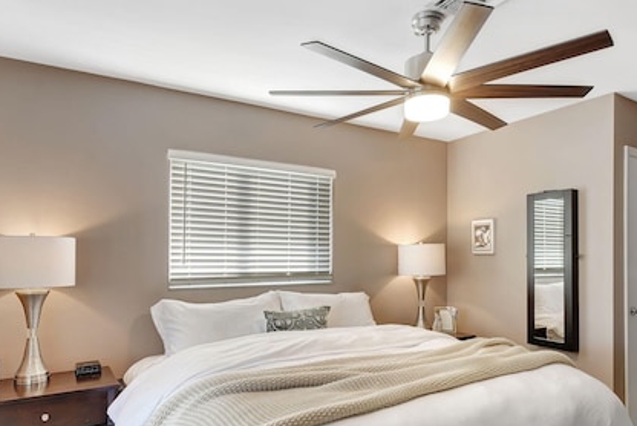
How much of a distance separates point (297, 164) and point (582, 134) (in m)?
2.28

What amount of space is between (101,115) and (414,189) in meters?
2.85

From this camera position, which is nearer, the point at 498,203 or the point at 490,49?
the point at 490,49

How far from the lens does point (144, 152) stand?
3.25 meters

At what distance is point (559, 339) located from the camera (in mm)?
3612

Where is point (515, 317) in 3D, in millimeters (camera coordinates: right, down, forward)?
(1770, 950, 4011)

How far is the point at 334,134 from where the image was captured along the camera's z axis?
4130 millimetres

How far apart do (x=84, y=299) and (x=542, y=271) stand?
11.5 ft

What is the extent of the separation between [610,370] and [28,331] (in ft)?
12.9

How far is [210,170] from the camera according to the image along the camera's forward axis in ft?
11.5

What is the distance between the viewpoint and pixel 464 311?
4.48 meters

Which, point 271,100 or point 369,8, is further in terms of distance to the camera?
point 271,100

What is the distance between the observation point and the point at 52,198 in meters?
2.93

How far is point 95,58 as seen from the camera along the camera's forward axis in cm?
291

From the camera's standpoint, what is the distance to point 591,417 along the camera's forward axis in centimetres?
199

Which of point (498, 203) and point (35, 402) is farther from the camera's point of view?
point (498, 203)

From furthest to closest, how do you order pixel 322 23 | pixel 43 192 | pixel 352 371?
1. pixel 43 192
2. pixel 322 23
3. pixel 352 371

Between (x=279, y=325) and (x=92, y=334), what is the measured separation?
1219 mm

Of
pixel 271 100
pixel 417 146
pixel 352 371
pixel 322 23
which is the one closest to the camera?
pixel 352 371

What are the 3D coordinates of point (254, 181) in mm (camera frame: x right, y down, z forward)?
(-511, -244, 3693)

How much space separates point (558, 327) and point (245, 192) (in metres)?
2.76

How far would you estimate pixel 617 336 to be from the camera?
3299 mm

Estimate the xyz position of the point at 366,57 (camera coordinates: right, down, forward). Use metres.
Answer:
(0.30, -0.94, 2.85)
